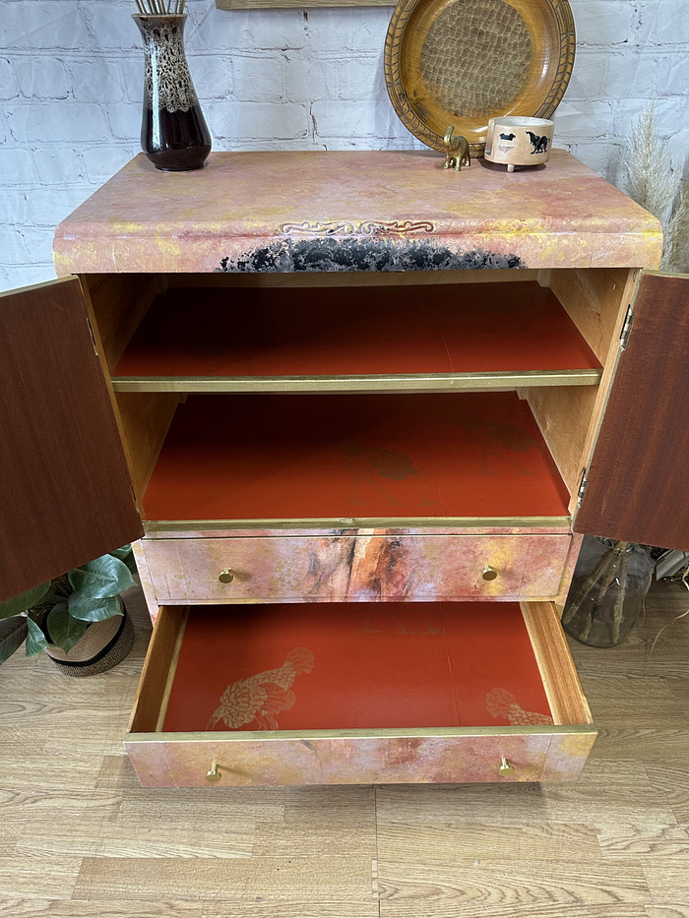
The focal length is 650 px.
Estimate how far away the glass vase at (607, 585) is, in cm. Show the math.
Edges: (624, 541), (595, 648)
True size ≈ 27.5 cm
Apparent size = √((624 − 595)² + (648 − 541)²) = 111 px
Distance = focal length × true size / apparent size = 650 × 27.5 / 111 = 161.0 cm
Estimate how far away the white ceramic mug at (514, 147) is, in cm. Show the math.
Edges: (485, 144), (551, 144)
True size ≈ 11.4 cm
Apparent size = 551 − 485 = 66 px
Distance = focal length × true size / apparent size = 650 × 11.4 / 66 = 112.3 cm
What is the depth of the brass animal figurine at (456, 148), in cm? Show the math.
Edges: (454, 127), (454, 169)
True size ≈ 7.5 cm
Apparent size = 169 − 127 = 42 px
Distance = focal length × true size / apparent size = 650 × 7.5 / 42 = 116.1 cm
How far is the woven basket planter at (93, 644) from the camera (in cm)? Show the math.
Edges: (59, 669), (133, 624)
True size ≈ 20.8 cm
Apparent size = √((133 − 59)² + (669 − 624)²) = 87 px
Distance = focal length × true size / apparent size = 650 × 20.8 / 87 = 155.4 cm
